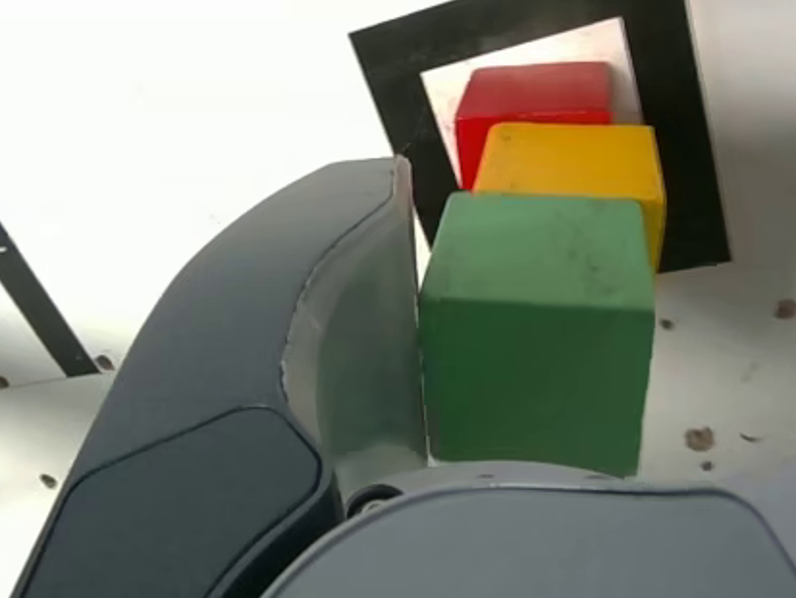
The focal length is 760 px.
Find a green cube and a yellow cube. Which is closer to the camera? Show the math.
Green cube: pixel (534, 326), depth ≈ 11.9 cm
Yellow cube: pixel (556, 159), depth ≈ 17.5 cm
Compare the depths: 11.9 < 17.5
Answer: green cube
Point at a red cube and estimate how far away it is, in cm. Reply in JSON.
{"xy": [565, 91], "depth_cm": 20.4}
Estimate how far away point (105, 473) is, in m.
0.070
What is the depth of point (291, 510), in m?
0.065
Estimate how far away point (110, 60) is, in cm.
25.6
